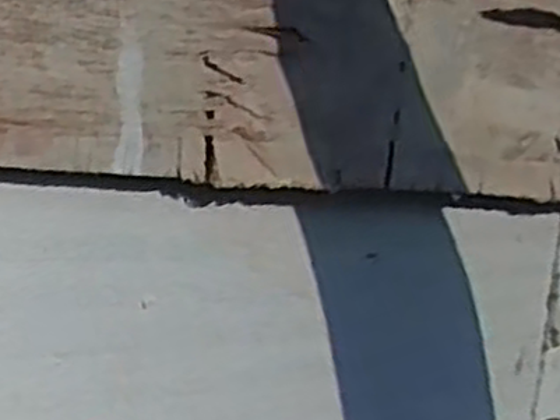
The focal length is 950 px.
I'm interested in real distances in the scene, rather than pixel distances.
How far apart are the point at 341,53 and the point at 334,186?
47 millimetres

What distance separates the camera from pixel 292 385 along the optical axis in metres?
0.374

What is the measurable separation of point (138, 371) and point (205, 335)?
0.030 metres

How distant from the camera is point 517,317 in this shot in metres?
0.461

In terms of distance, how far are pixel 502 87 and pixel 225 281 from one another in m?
0.147

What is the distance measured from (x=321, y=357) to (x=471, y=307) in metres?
0.091

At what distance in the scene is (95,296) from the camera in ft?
0.996

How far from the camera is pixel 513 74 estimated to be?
0.408 meters

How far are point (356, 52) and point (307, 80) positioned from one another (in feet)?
0.082

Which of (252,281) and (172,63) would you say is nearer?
(172,63)

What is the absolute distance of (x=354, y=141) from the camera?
34.8 centimetres

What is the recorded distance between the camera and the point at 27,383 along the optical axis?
0.292 meters

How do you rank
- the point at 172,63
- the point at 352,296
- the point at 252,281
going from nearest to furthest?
the point at 172,63
the point at 252,281
the point at 352,296

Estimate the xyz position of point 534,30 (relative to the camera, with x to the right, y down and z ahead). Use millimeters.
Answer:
(103, -75, 409)

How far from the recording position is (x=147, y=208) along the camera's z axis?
1.017 ft

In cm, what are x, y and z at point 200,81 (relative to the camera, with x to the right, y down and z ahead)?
(-2.5, -4.0, 29.7)

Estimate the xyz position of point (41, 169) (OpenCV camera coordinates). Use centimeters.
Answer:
(-6.8, -1.1, 26.9)

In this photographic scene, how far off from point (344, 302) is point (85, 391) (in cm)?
11.5

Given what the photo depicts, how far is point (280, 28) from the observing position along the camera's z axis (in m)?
0.314

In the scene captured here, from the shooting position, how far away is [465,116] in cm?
39.2

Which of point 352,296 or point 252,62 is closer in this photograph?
point 252,62

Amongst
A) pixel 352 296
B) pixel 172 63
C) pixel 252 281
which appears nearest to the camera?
pixel 172 63
